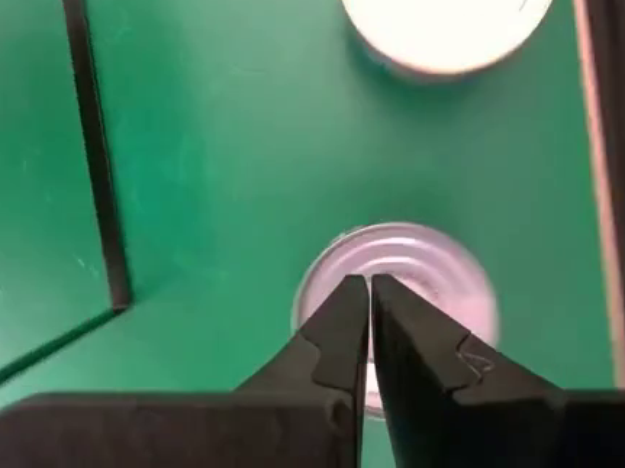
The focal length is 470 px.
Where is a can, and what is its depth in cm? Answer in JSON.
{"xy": [445, 5], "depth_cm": 17.3}
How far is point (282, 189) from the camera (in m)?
0.221
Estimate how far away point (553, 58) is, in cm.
21.4
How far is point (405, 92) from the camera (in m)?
0.217
